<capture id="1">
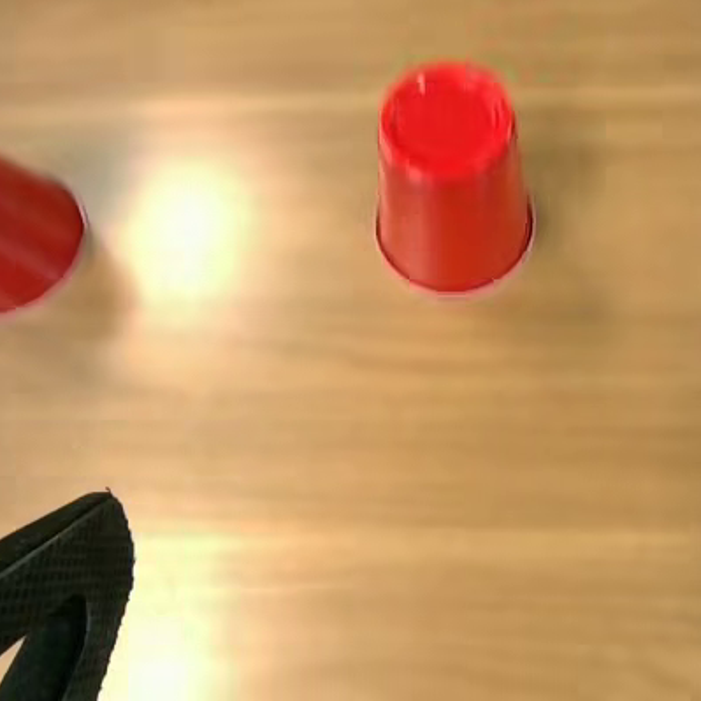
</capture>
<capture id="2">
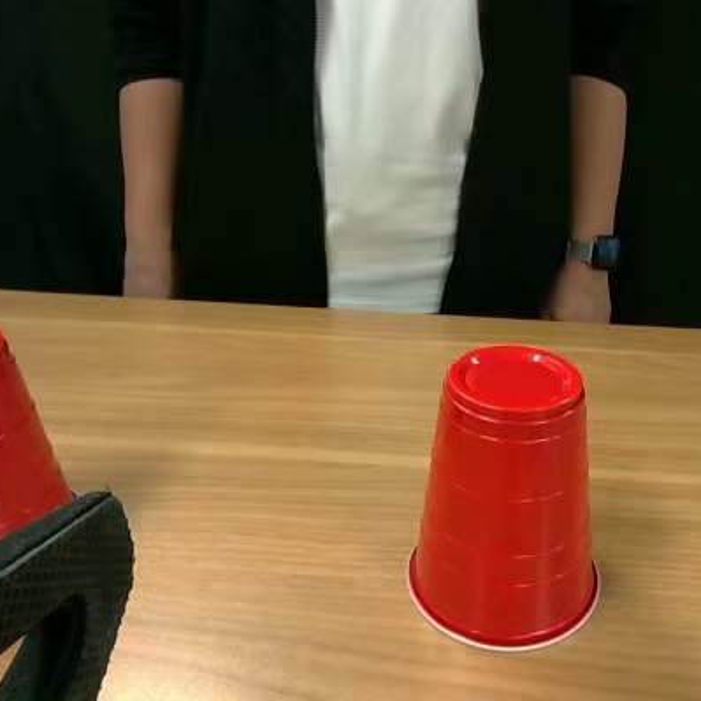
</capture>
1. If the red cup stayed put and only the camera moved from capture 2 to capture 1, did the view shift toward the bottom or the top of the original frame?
the bottom
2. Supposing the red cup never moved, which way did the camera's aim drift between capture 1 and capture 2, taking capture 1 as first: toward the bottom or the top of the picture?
the top
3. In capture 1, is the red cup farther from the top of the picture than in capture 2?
no
